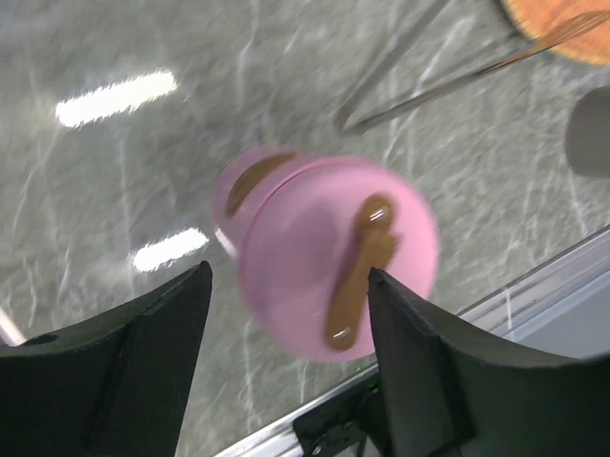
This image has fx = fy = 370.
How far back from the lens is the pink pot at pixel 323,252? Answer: The z-distance from the camera to the pink pot at pixel 323,252 is 6.9 inches.
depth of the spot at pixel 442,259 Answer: From the lens, the spot at pixel 442,259 is about 16.5 inches away.
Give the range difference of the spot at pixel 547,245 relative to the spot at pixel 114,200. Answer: Behind the spot at pixel 114,200, at a greater camera distance, sits the spot at pixel 547,245, by 7.4 inches.
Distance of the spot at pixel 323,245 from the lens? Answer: The z-distance from the camera to the spot at pixel 323,245 is 6.9 inches.
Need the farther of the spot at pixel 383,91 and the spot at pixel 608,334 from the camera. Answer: Between the spot at pixel 383,91 and the spot at pixel 608,334, the one lying at greater depth is the spot at pixel 608,334.
